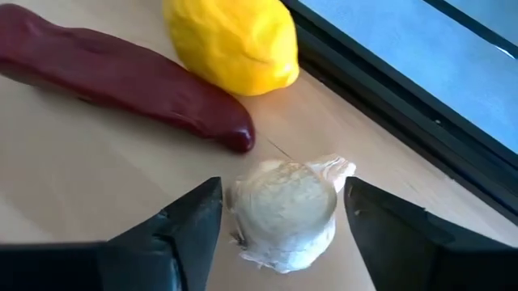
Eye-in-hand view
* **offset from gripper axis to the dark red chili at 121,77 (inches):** left: 2.7 and up: 1.7
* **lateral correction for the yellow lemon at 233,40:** left
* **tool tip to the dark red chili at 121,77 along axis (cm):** 1.8
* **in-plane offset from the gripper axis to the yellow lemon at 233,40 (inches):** left: 0.8 and up: 2.3
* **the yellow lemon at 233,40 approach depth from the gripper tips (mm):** 17
